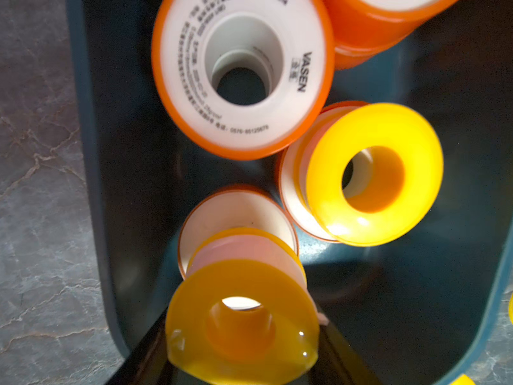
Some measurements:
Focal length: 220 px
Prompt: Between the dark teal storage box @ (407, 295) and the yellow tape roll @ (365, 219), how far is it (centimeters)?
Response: Approximately 6.6 centimeters.

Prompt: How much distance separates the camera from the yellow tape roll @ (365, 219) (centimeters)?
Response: Approximately 9.6 centimeters.

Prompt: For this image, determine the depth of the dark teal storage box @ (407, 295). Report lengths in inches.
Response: Approximately 4.9 inches.

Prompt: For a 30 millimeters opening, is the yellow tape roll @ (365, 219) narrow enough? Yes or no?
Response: No.

